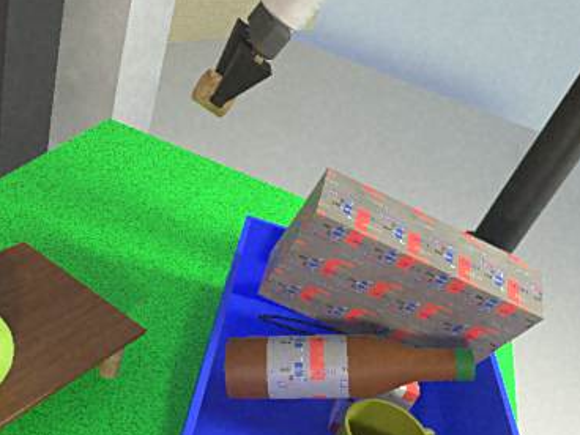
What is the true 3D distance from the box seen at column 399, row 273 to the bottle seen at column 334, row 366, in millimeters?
Approximately 105 mm

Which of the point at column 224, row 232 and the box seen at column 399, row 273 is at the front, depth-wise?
The box seen at column 399, row 273

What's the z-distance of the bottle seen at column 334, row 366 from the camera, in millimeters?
Approximately 582 mm

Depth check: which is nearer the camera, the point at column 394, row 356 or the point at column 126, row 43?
The point at column 394, row 356

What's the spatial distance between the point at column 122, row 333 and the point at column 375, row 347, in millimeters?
Approximately 252 mm

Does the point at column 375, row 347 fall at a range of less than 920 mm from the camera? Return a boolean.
True

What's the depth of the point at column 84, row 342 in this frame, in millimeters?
Approximately 597 mm

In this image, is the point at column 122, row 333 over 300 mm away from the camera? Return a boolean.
True

